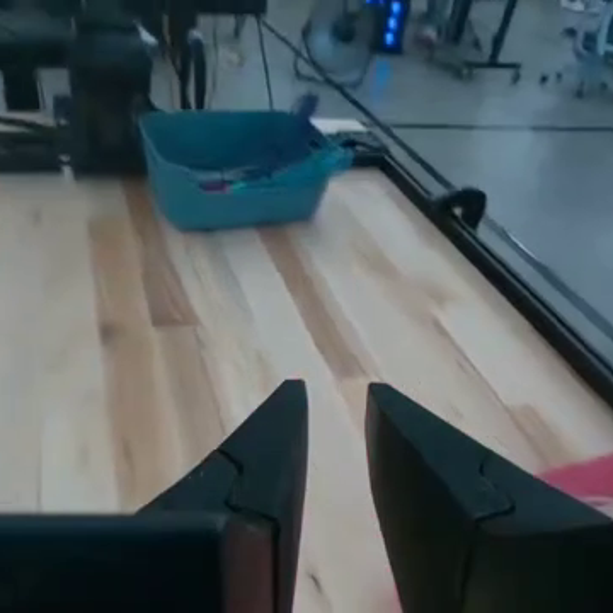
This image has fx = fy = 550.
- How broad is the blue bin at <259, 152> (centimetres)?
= 20
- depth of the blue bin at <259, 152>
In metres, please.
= 0.69
